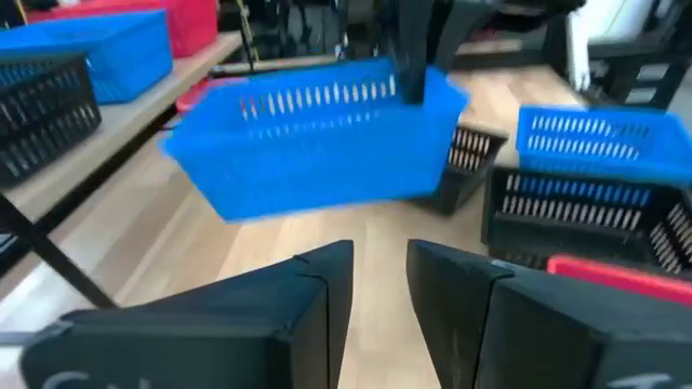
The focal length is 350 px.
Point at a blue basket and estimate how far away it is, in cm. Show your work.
Location: (301, 139)
Edges: (173, 156), (458, 119)
Size in pixels = sqrt((458 - 173)^2 + (156 - 119)^2) = 287 px
True size ≈ 13.3 cm
Depth = focal length * true size / size in pixels = 350 * 13.3 / 287 = 16.2 cm
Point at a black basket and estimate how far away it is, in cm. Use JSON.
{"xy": [49, 108], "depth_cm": 23.7}
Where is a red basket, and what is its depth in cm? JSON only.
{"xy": [193, 36], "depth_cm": 45.9}
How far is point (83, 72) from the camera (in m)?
0.262
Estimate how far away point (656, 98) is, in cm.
73.4
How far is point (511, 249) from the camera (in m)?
0.353
